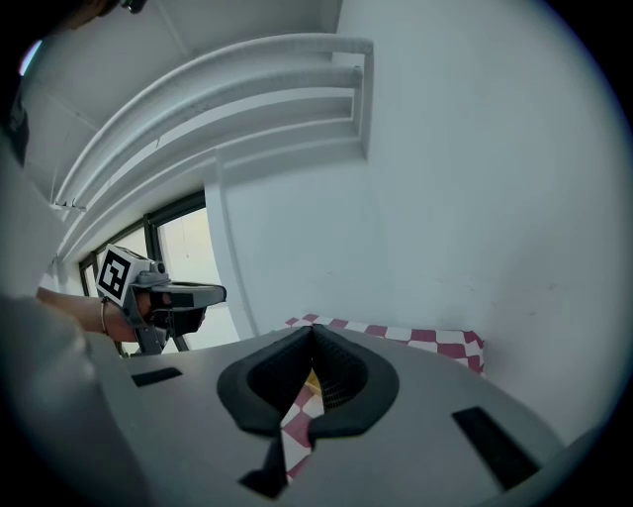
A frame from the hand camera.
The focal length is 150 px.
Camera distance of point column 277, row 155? 842mm
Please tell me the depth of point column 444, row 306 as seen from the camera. 497mm
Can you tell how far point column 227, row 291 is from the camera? 803mm
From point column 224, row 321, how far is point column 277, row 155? 1322mm
